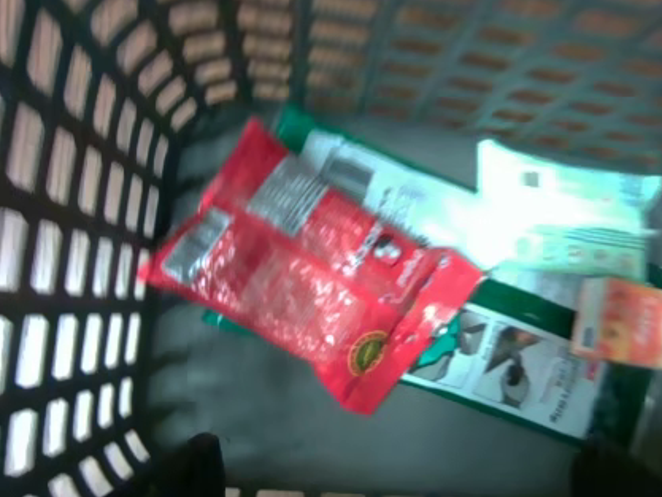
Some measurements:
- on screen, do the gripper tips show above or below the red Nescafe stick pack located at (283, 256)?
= below
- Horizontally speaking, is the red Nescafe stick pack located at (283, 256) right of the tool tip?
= nope
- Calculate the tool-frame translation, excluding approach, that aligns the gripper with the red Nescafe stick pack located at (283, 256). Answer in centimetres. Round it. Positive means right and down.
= [-6, 4]
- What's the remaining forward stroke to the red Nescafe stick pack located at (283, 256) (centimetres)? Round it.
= 19
